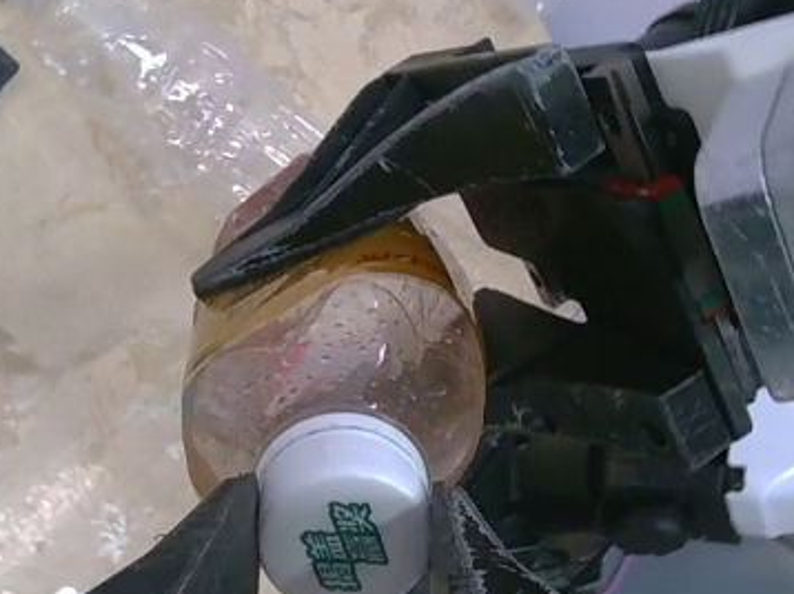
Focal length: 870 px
> what's the forward distance to the bottle near (x=333, y=386) from the fingertips along the tool axis
Answer in inches. Number only.
0.9
> Please estimate the fingertips' distance from the white cap near (x=342, y=477). Answer in inches. Number only.
0.6
